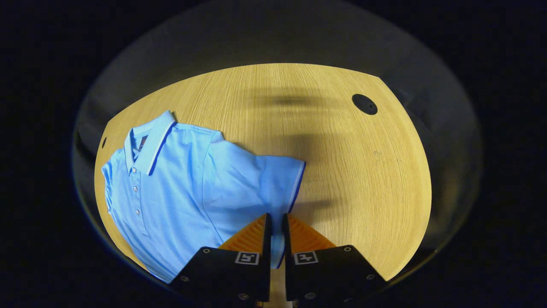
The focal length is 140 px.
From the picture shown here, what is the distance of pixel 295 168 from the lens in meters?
0.150

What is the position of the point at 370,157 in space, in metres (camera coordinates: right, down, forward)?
(0.128, 0.000, 0.152)

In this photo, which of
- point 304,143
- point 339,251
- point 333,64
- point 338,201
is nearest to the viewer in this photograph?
point 339,251

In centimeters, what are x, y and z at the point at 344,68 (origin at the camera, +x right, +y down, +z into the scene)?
(16.1, -23.4, 22.2)

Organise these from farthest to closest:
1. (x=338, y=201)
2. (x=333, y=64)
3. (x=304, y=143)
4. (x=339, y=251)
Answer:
1. (x=333, y=64)
2. (x=304, y=143)
3. (x=338, y=201)
4. (x=339, y=251)

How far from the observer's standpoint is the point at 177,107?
19.0 cm

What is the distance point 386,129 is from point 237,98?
24.4 cm

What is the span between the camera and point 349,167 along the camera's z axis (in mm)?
149

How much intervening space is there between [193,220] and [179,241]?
0.148 feet

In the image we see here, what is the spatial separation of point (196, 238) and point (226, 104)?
0.212 metres

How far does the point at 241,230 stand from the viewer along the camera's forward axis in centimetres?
10.1

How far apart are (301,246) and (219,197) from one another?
103 mm

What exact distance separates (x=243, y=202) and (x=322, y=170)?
0.097 meters

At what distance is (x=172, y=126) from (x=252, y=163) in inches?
6.00

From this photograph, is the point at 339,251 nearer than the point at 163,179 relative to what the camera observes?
Yes

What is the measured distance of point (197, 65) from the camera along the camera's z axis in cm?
19.4

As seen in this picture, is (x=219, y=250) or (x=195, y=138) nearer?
(x=219, y=250)

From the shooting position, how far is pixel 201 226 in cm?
12.6

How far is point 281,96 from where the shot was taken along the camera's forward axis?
185 mm

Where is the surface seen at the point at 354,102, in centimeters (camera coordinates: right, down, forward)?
(13.4, -10.4, 18.3)

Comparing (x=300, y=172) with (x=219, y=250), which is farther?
(x=300, y=172)

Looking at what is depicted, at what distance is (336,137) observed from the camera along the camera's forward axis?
0.162 meters

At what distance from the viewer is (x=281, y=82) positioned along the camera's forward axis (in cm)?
19.7
